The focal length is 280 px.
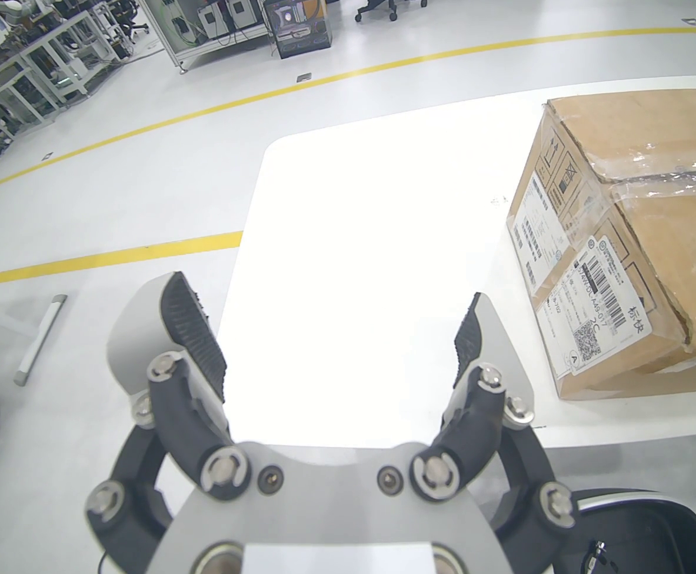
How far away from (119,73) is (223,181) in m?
3.750

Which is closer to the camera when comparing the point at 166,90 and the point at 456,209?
the point at 456,209

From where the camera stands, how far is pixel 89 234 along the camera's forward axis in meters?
1.657

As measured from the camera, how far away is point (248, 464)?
2.40 inches

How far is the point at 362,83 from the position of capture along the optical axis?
1.957 m

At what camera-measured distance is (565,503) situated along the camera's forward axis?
6.4cm

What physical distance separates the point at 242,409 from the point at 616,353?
1.178ft

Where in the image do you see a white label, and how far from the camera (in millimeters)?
(612,304), 198 millimeters

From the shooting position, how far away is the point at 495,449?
0.072 m

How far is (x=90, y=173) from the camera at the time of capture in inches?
82.32

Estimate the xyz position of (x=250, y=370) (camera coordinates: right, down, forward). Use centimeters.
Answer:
(-12.5, 10.6, 35.3)

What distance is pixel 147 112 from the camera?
8.156ft

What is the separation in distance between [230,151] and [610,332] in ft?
6.952

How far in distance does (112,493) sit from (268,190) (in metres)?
0.543

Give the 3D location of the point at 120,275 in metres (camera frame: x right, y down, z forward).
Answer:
(-1.215, -0.061, 1.400)

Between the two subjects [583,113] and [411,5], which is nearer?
[583,113]

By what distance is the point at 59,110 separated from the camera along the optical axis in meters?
3.219

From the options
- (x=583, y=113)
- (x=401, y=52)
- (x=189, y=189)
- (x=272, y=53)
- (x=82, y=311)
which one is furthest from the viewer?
(x=272, y=53)
